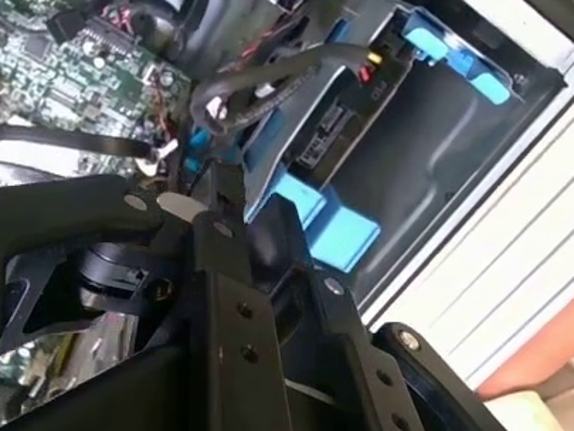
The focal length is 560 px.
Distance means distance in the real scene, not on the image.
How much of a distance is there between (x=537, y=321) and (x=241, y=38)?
0.364 meters

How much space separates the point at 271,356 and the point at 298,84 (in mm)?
163

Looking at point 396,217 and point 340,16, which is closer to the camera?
point 340,16

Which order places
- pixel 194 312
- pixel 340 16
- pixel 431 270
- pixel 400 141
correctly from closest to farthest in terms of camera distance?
pixel 194 312 → pixel 340 16 → pixel 400 141 → pixel 431 270

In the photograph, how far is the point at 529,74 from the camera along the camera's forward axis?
21.9 cm

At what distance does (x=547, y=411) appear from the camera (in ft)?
2.193

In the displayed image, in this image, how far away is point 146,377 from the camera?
0.077m

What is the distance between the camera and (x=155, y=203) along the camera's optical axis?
112mm

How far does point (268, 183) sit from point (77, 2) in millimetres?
170

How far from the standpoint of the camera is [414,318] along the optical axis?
1.599ft

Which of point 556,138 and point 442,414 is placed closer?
point 442,414

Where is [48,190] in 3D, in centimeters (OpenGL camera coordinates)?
(-4.2, 0.4, -9.4)

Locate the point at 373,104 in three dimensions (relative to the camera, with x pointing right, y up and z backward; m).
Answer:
(0.032, 0.043, -0.221)

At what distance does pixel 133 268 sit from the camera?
0.103 metres

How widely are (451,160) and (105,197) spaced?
0.186 m

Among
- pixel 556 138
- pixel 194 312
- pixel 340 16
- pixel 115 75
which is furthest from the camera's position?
pixel 556 138

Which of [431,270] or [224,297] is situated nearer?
[224,297]

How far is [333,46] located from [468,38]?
5.1 cm

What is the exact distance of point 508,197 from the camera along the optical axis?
443 millimetres

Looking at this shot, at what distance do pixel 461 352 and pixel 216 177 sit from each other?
17.16 inches

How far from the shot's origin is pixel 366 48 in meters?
0.202

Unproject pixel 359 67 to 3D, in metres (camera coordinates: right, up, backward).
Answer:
(0.025, 0.053, -0.204)

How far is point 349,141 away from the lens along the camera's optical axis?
22.5 centimetres
